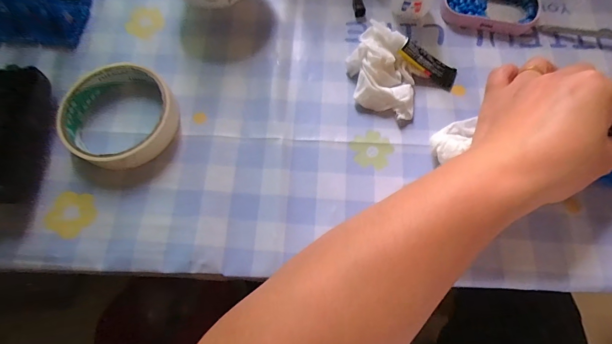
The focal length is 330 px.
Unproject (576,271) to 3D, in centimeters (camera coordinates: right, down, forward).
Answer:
(18.3, 6.7, 22.2)

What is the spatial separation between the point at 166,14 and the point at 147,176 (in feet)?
0.527

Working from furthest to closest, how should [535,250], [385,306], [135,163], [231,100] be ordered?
[231,100] > [135,163] > [535,250] > [385,306]

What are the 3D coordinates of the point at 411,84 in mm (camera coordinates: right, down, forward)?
(87, -72, 271)

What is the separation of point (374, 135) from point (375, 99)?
2.9cm

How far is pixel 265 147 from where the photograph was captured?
0.260 m

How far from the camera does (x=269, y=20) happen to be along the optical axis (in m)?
0.304

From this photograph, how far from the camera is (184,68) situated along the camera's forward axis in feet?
0.948

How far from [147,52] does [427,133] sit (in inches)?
9.96

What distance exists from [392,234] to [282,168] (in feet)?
0.350

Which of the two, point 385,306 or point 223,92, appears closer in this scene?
point 385,306

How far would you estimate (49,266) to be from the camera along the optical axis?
0.768 feet

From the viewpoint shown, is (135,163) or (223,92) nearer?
(135,163)

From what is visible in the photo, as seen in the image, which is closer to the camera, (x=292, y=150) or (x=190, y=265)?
(x=190, y=265)

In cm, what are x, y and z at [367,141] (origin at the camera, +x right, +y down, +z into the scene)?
(4.8, -2.4, 26.0)

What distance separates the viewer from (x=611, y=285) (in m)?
0.218

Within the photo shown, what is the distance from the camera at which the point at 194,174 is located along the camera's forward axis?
0.252 m

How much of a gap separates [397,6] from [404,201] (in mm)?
198

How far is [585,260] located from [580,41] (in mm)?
188

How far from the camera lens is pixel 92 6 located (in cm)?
31.8

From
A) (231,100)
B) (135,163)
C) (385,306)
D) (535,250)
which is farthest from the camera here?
(231,100)

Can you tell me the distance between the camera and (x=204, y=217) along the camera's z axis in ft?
0.789

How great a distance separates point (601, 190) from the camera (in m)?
0.239
